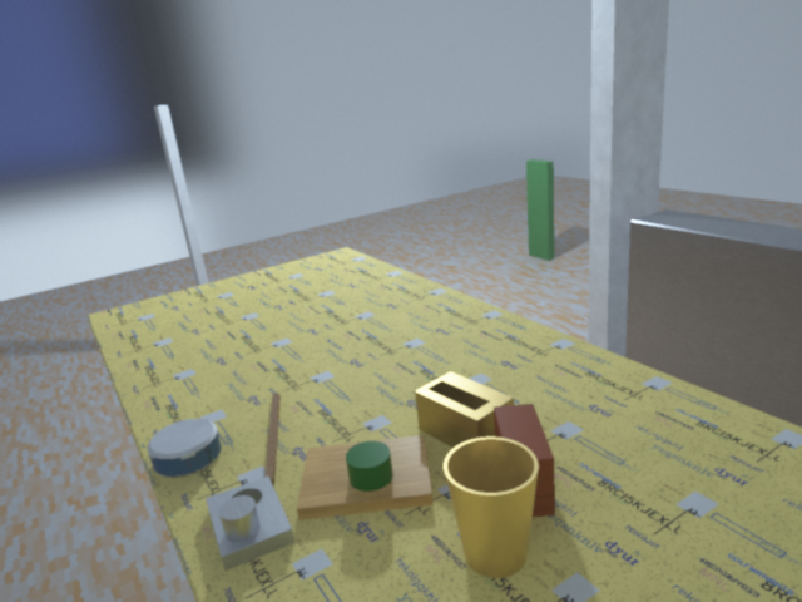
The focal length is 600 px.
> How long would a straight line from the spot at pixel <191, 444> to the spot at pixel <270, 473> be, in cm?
11
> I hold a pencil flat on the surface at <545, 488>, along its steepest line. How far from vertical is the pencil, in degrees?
0
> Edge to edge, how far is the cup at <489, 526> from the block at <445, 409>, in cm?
11
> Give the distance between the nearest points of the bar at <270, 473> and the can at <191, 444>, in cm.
6
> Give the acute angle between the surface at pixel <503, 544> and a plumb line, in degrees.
7
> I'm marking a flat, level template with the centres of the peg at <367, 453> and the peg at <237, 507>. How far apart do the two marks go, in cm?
15
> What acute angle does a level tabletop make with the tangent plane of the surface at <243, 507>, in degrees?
1
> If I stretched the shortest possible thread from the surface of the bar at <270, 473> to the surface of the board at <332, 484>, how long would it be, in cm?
4
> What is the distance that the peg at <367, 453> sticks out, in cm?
3
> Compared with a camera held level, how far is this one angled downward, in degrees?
21
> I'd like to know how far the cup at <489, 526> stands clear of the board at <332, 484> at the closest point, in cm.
6
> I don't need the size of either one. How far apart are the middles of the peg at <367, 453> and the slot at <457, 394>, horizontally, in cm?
14
